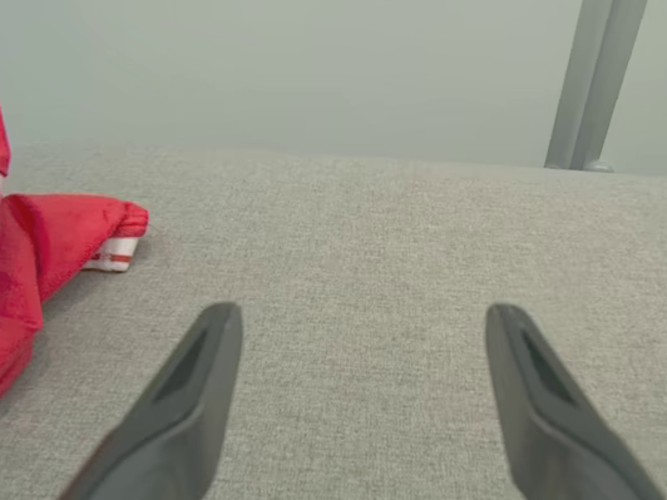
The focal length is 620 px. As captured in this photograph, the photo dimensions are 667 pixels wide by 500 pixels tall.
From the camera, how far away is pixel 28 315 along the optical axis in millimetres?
226

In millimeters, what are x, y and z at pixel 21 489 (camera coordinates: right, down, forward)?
(-101, 77, 192)

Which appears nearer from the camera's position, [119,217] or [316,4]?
[119,217]

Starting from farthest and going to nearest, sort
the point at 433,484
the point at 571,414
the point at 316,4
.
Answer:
the point at 316,4, the point at 433,484, the point at 571,414

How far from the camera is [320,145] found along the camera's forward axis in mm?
703

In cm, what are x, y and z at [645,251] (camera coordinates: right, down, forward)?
(16.4, 0.1, 31.8)

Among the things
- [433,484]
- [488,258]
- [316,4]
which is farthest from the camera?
[316,4]

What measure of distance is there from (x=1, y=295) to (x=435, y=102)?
1.740 ft

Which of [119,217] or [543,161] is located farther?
[543,161]

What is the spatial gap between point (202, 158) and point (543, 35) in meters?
0.409

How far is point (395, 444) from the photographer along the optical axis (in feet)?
0.687

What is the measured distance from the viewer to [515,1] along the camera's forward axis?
2.018 feet

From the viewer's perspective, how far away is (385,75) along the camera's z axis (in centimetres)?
66.0

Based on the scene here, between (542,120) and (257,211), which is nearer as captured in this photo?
(257,211)

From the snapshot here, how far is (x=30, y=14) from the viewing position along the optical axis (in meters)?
0.648

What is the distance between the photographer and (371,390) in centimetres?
22.9

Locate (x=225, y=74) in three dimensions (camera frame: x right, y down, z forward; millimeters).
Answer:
(-115, -188, 668)

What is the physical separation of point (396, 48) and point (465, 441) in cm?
51.4

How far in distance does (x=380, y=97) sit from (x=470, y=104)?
98mm

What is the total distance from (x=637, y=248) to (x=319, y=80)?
1.406 feet

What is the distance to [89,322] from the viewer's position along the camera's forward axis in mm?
256

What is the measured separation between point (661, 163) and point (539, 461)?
28.12 inches

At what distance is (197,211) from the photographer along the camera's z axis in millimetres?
338
